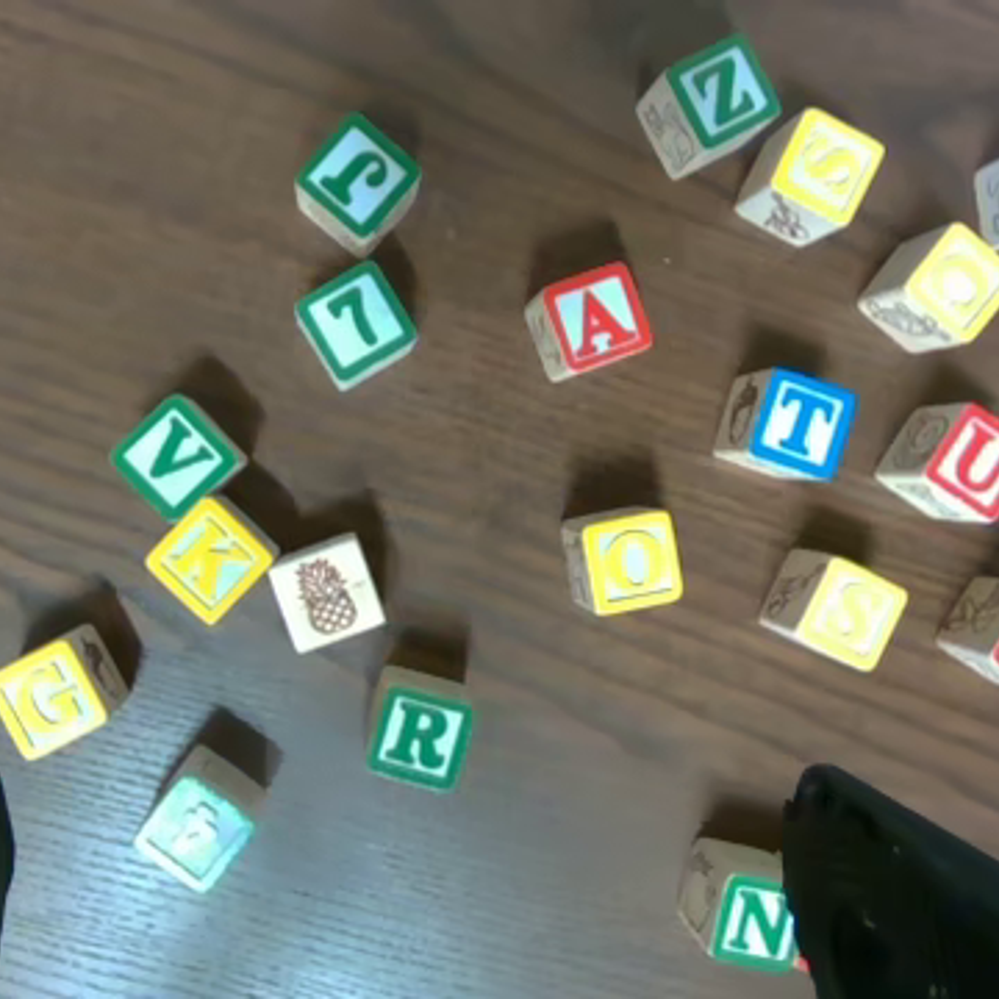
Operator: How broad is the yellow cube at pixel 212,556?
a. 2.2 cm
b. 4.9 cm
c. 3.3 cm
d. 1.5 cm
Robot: c
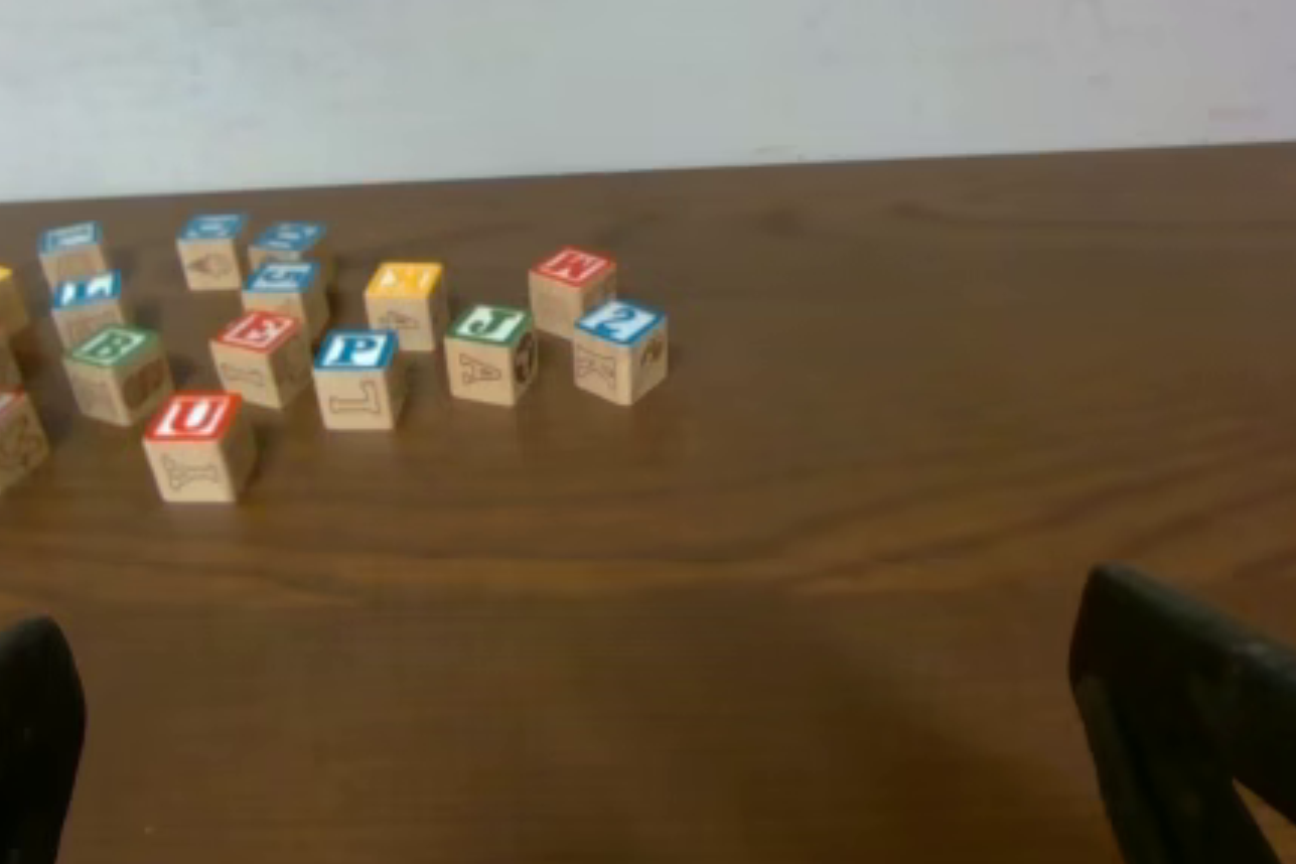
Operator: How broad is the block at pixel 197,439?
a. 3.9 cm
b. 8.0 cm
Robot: a
